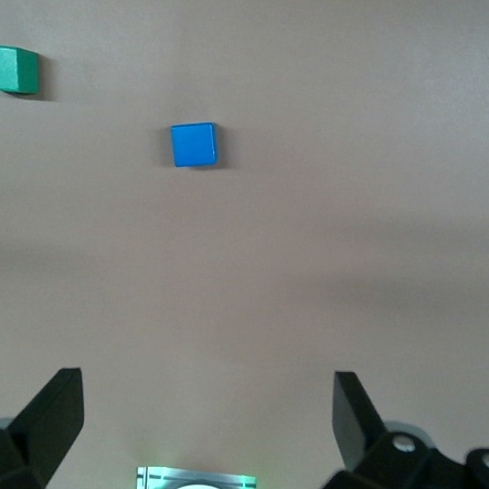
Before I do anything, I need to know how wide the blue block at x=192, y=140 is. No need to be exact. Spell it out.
Five centimetres
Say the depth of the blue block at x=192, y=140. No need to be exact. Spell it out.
Fifty centimetres
